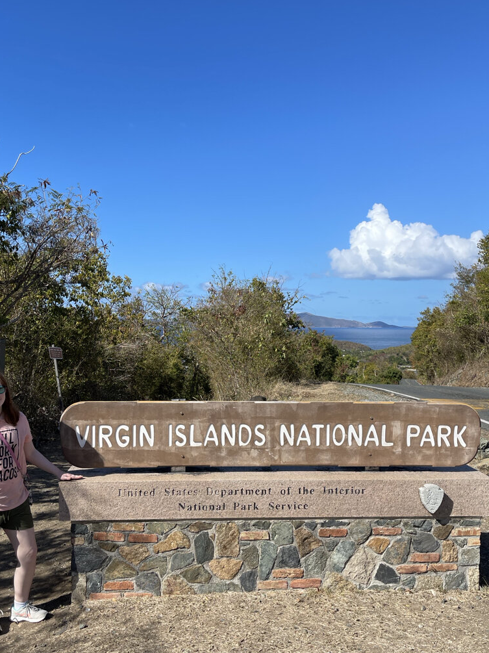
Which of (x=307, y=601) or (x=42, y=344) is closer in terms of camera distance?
(x=307, y=601)

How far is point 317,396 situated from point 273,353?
165cm

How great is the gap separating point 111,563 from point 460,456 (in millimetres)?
2572

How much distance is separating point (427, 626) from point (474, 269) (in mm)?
22963

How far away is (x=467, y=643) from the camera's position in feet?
10.9

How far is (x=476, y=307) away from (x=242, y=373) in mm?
12789

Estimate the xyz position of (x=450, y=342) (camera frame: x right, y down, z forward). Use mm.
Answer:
(8512, 703, 23876)

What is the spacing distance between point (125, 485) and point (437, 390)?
1403cm

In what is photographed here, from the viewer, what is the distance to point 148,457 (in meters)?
3.91

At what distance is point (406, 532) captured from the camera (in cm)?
398

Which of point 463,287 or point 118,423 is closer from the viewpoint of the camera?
point 118,423

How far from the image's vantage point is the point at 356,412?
4.02m

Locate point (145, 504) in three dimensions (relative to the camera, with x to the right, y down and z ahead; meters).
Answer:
(-0.67, 1.20, 3.76)

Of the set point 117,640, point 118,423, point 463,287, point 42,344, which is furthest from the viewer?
point 463,287

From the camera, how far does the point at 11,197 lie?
781cm

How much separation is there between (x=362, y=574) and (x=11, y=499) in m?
2.43

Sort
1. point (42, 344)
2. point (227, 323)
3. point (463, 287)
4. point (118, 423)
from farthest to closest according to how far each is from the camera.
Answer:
point (463, 287) > point (227, 323) > point (42, 344) > point (118, 423)

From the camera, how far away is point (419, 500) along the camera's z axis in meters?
3.94

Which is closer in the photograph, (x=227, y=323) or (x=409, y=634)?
(x=409, y=634)

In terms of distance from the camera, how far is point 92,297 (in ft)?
41.1

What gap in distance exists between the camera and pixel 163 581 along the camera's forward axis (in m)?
3.81

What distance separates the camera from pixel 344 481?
390 cm

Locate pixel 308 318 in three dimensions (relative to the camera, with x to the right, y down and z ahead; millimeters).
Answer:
(2181, -245, 19725)
